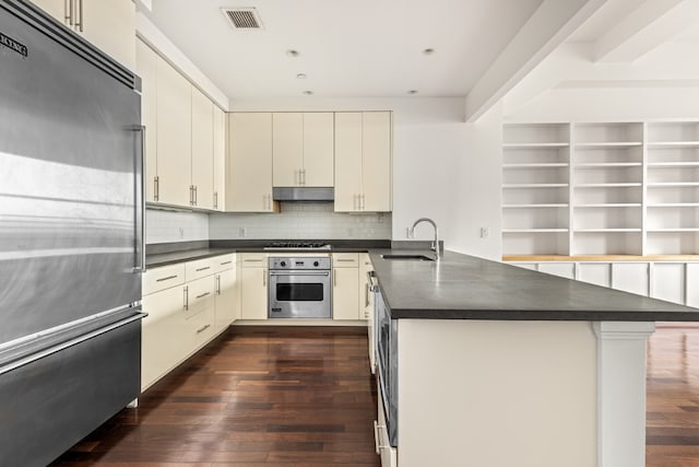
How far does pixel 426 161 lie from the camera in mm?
4664

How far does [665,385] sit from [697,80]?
3.12m

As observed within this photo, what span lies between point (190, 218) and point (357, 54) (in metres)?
2.51

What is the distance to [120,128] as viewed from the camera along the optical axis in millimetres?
2150

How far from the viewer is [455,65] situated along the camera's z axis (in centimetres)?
370

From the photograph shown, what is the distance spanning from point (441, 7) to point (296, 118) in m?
2.35

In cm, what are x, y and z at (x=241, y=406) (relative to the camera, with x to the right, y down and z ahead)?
(-67, 108, 255)

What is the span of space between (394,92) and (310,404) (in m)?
3.30

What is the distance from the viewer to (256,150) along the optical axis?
4.73 meters

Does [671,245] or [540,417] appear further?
[671,245]

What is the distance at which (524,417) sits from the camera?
4.10 ft

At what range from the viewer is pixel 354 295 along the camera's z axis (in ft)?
14.7

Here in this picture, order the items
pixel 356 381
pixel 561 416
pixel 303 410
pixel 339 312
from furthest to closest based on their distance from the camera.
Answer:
pixel 339 312 > pixel 356 381 > pixel 303 410 > pixel 561 416

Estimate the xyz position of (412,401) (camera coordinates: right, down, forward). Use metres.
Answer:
(0.19, 0.52, 1.26)

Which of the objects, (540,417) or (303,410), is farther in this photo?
(303,410)

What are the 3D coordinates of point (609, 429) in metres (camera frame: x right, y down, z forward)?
(0.78, 0.58, 1.22)

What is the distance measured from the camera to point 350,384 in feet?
9.50

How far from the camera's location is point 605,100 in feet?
15.6

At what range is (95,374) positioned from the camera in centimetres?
199

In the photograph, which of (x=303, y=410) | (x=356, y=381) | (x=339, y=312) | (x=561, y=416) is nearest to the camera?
(x=561, y=416)

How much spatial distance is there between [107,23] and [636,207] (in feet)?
17.6

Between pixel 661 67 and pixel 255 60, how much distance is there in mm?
3952
